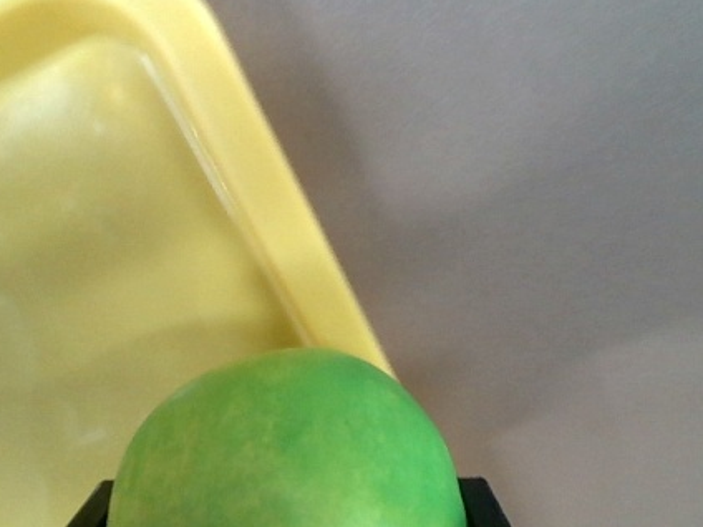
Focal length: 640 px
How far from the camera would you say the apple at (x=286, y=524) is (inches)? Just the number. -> 4.3
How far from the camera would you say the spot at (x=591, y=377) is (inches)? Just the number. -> 8.5
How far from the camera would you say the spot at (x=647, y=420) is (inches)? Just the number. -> 8.9
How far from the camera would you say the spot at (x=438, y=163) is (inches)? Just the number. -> 7.3
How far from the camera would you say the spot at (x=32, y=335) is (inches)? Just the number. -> 7.7
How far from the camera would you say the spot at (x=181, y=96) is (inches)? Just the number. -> 5.8
